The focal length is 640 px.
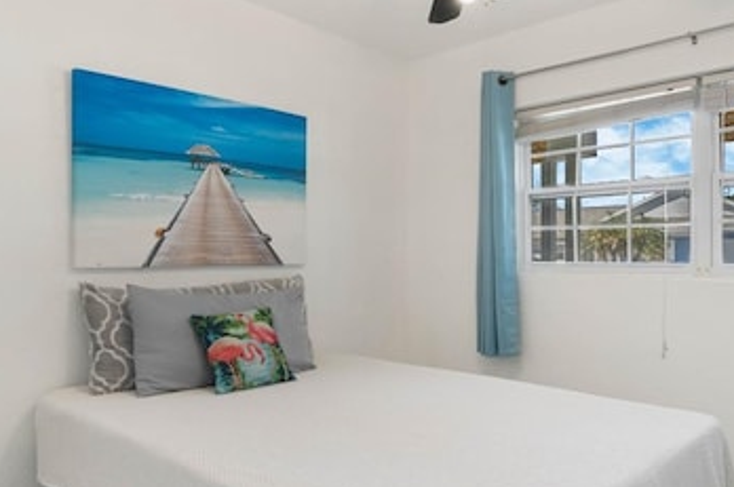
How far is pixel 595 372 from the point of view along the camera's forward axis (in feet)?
10.6

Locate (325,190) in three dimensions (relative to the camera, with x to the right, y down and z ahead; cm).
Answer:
(-23, -30, 367)

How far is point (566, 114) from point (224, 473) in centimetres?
261

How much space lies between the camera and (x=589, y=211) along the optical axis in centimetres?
345

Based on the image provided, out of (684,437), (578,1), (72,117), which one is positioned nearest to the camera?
(684,437)

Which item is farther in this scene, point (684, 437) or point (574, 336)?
point (574, 336)

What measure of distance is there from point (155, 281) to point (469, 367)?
6.05 feet

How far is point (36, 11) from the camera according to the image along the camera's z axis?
2.61m

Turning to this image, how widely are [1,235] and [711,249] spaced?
303cm

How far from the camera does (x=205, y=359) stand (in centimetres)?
262

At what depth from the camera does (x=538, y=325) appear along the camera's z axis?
3465mm

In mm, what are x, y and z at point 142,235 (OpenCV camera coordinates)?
(-978, -34, 2868)

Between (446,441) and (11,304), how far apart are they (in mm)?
1747

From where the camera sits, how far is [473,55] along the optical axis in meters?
3.81

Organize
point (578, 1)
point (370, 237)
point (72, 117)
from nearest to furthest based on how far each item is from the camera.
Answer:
point (72, 117), point (578, 1), point (370, 237)

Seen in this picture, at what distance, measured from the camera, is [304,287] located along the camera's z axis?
11.5ft

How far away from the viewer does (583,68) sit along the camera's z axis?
3323mm

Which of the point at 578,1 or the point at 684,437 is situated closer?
the point at 684,437

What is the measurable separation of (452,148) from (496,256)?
0.79 metres

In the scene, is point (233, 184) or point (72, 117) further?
point (233, 184)

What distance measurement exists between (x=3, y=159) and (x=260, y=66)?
1321 millimetres

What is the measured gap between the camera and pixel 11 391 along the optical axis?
8.26 ft

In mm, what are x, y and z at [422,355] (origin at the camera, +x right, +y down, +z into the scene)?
(357, 704, 4021)
